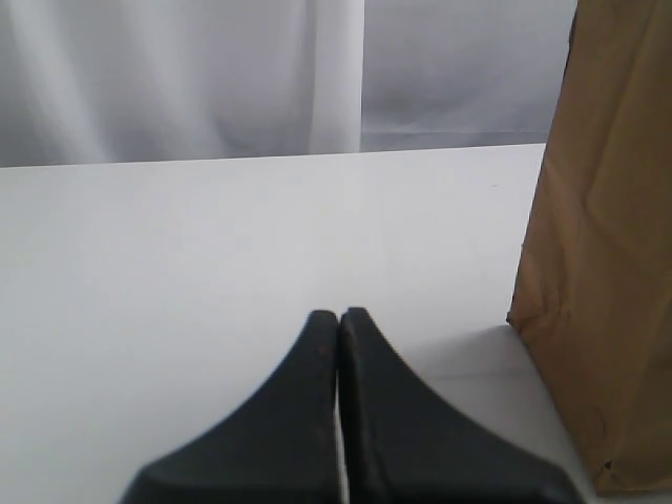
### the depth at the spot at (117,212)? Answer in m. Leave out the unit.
0.54

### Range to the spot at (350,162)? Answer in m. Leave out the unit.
0.62

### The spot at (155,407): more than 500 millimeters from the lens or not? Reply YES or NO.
NO.

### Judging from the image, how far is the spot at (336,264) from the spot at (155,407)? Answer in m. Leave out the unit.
0.19

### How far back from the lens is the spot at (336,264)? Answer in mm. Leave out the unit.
454

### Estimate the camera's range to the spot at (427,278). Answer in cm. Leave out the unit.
43

